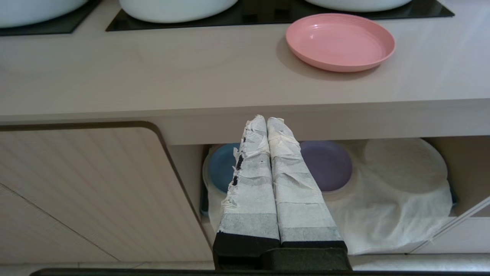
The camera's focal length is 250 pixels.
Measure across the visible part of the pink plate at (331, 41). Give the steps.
Actual span ≈ 19.7 cm
Opposite edges: (286, 36), (394, 49)
Apparent span = √((394 − 286)² + (49 − 36)²) = 109 px
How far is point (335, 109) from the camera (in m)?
0.40
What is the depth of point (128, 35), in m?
0.57
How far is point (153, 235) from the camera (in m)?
0.83
